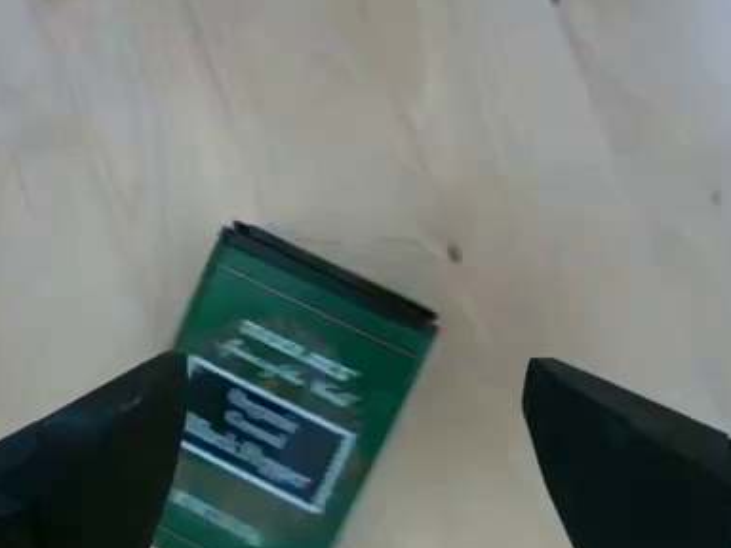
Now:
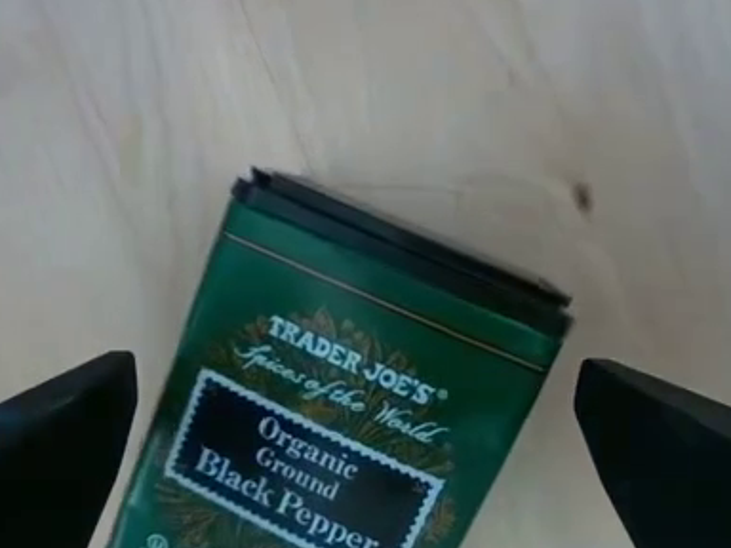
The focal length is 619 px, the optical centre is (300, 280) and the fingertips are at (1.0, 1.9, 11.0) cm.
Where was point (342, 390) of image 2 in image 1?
[290, 371]
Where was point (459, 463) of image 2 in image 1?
[365, 422]
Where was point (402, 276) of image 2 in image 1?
[334, 297]
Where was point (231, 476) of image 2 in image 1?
[209, 433]
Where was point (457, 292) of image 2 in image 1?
[369, 307]
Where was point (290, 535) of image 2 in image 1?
[249, 476]
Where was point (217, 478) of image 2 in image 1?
[199, 435]
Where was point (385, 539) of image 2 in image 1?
[315, 477]
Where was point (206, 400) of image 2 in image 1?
[195, 379]
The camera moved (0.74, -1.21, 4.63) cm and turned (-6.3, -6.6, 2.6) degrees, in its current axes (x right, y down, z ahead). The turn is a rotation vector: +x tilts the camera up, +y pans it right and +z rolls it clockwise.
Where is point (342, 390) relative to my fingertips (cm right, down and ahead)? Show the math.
Match in image 1: (290, 371)
Lens distortion: small
Without the rotation = (290, 371) rotated by (6.3, 6.6, -2.6) degrees = (364, 301)
Shift in y = 301 - 390 = -89 px
Pixels from centre = 301 - 280 = 21 px
Depth = (focal length * move down - pixels from centre * move ahead) / shift = (619 * (-1.21) - 21 * 4.63) / (-89) = (-748.99 - 97.23) / (-89) = -846.22 / (-89) = 9.5 cm
Right of the camera = (x - centre x) * depth / focal length = (342 - 300) * 9.5 / 619 = 0.6 cm
Down from the camera = (y - centre y) * depth / focal length = (390 - 280) * 9.5 / 619 = 1.7 cm
From the fingertips = (right, down, depth) - fingertips = (0.6, 1.7, 9.5) - (1.0, 1.9, 11.0) = (-0.4, -0.2, -1.5) cm
Between the fingers? yes
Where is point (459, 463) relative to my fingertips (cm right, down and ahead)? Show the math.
Match in image 1: (365, 422)
Lens distortion: small
Without the rotation = (365, 422) rotated by (6.3, 6.6, -2.6) degrees = (441, 349)
Shift in y = 349 - 463 = -114 px
Pixels from centre = 349 - 280 = 69 px
Depth = (focal length * move down - pixels from centre * move ahead) / shift = (619 * (-1.21) - 69 * 4.63) / (-114) = (-748.99 - 319.47) / (-114) = -1068.46 / (-114) = 9.4 cm
Right of the camera = (x - centre x) * depth / focal length = (459 - 300) * 9.4 / 619 = 2.4 cm
Down from the camera = (y - centre y) * depth / focal length = (463 - 280) * 9.4 / 619 = 2.8 cm
From the fingertips = (right, down, depth) - fingertips = (2.4, 2.8, 9.4) - (1.0, 1.9, 11.0) = (1.4, 0.9, -1.6) cm
Between the fingers? yes
